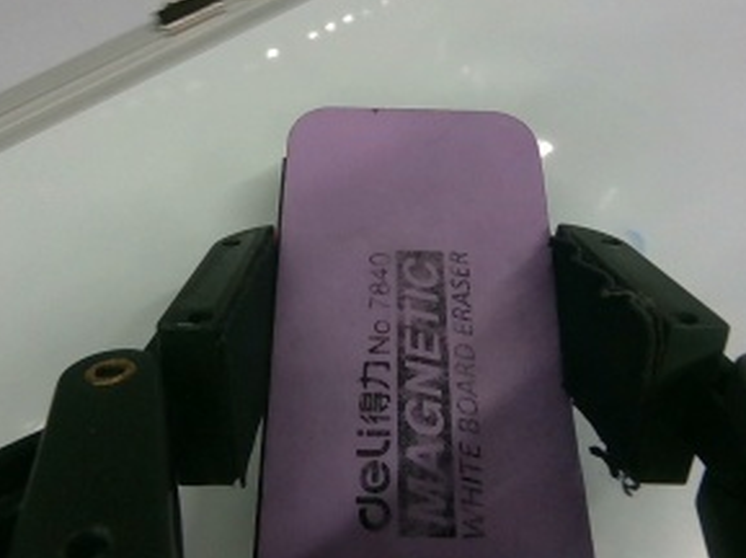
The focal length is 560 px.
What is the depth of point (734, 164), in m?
0.140
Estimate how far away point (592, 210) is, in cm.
13.6
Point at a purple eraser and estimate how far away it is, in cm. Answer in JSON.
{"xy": [419, 453], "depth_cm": 7.7}
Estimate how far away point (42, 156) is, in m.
0.146
